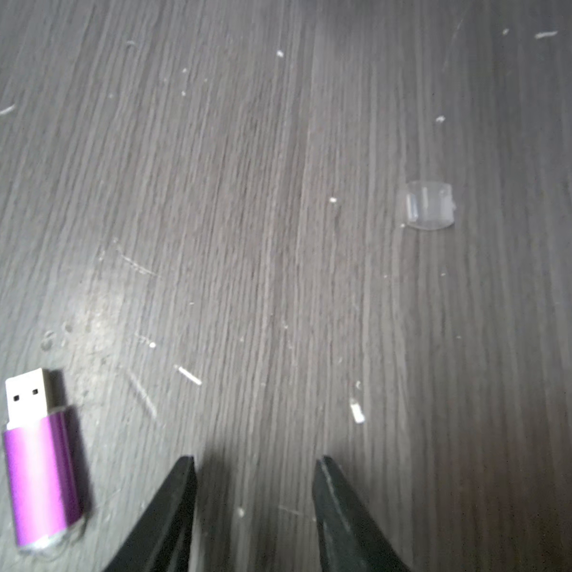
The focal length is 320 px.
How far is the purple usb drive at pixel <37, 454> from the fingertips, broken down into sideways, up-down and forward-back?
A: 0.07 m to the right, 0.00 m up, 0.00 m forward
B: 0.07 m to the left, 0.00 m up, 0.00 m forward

B: 0.07 m to the left, 0.00 m up, 0.00 m forward

